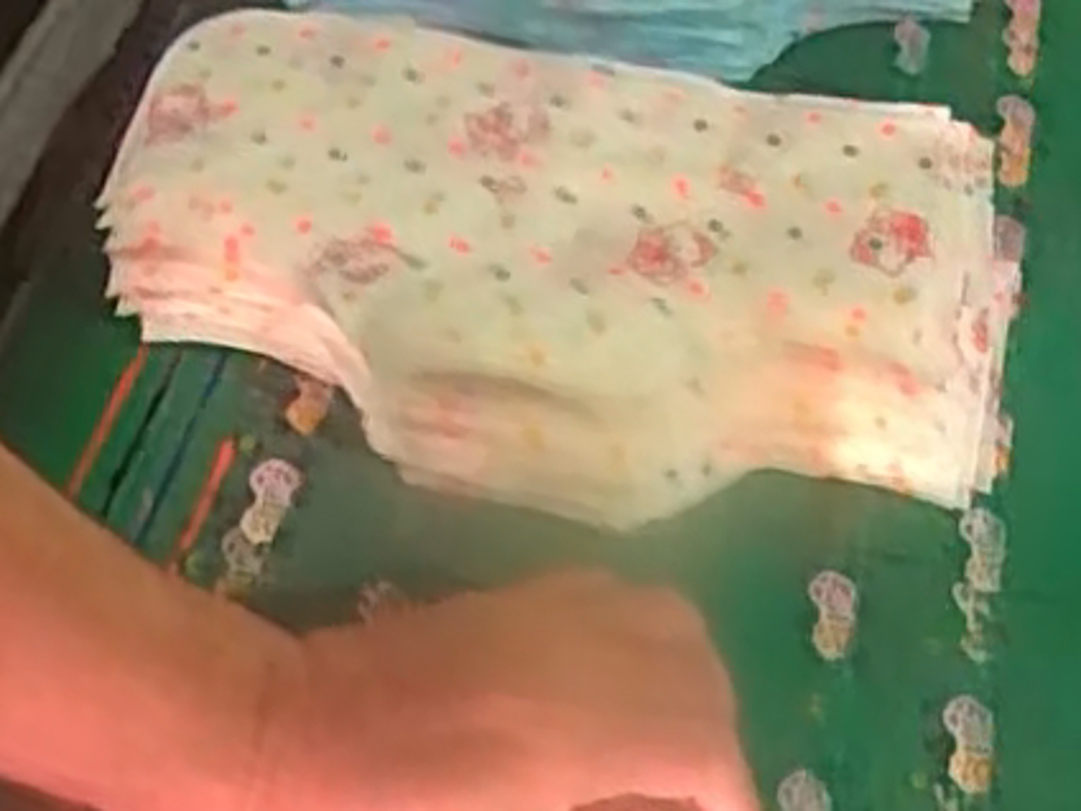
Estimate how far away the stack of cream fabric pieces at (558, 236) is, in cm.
60.2
